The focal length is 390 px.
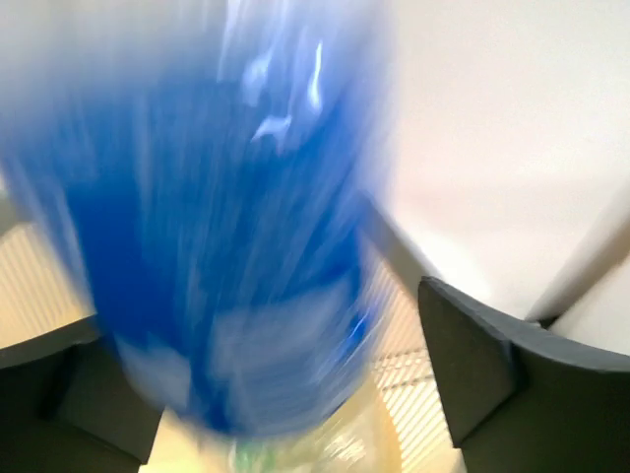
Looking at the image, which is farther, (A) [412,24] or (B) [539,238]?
(B) [539,238]

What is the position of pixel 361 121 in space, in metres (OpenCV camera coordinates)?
(0.034, -0.092, 0.296)

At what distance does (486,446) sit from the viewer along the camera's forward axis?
0.092 m

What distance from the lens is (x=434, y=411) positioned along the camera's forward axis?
49.2 centimetres

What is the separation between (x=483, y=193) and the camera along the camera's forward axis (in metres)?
0.401

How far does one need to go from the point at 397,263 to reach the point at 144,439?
0.560 feet

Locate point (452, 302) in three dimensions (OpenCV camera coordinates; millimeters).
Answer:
(40, 18, 114)

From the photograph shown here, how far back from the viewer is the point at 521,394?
0.249 ft

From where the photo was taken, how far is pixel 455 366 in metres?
0.112

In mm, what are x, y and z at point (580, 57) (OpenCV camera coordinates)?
(227, -159, 329)

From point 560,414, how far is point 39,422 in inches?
3.64

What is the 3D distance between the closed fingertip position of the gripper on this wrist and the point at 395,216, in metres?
0.244

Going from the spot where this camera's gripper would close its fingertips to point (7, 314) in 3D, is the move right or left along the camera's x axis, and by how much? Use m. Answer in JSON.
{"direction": "left", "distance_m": 0.162}

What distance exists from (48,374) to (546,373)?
9.2cm

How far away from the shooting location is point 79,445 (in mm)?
82

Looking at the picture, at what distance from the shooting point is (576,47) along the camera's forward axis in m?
0.321

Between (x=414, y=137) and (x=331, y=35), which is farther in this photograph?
(x=414, y=137)

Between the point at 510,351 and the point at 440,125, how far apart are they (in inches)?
10.99

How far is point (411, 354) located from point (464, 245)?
0.644 ft

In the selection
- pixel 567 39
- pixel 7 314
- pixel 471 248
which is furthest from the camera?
pixel 471 248

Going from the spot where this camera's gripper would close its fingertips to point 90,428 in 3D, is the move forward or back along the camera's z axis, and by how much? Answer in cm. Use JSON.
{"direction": "back", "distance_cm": 6.3}

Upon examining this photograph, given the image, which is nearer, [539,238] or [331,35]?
[331,35]

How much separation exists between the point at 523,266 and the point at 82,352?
56.4cm

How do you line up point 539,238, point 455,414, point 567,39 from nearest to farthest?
1. point 455,414
2. point 567,39
3. point 539,238

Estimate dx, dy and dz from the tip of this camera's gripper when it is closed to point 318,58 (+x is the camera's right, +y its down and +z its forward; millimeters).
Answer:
(6, -142, 114)

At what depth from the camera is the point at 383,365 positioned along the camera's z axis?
0.535 metres

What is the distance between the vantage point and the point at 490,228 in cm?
44.6
